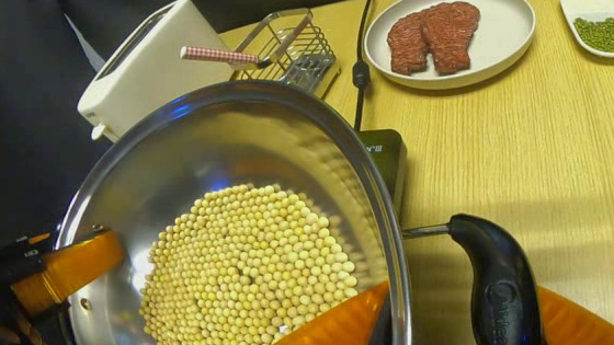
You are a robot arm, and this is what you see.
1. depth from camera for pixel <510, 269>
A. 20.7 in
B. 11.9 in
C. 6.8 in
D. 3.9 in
D
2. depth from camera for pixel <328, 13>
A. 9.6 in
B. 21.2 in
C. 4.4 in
B
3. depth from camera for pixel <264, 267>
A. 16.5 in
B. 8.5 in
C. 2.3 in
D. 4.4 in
B
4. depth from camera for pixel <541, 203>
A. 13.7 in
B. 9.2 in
B
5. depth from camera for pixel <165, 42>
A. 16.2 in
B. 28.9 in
A
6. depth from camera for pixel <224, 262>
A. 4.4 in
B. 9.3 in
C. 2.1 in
B
